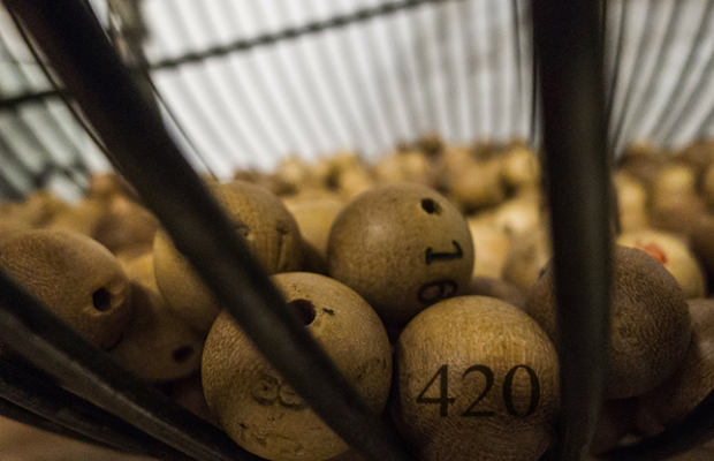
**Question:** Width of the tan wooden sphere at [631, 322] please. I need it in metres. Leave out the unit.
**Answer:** 0.022

